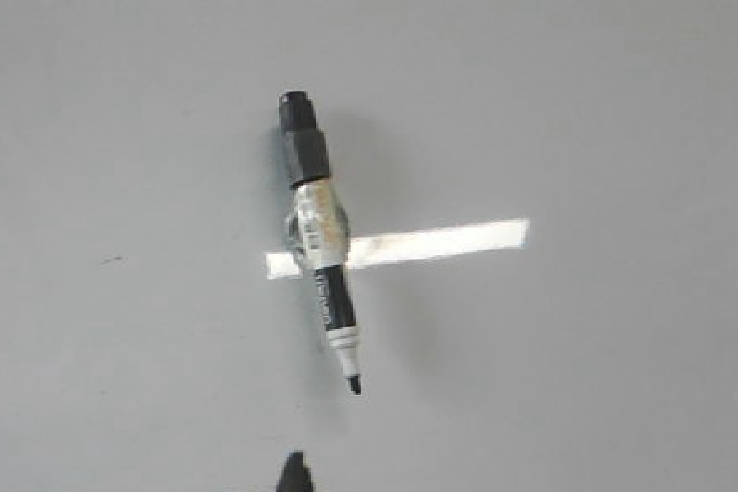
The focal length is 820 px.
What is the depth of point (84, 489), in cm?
38.7
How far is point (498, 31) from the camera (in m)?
0.388
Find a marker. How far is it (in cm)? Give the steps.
Pixel: (318, 230)
Edge pixels: (300, 92), (333, 348)
Size in pixels = sqrt((333 - 300)^2 + (348 - 92)^2) = 258 px
Physical size: about 11.4 cm
Distance from the camera = focal length * physical size / size in pixels = 820 * 11.4 / 258 = 36.2 cm
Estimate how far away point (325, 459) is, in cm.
39.3
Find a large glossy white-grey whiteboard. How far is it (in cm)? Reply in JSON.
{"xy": [19, 345], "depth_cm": 38.2}
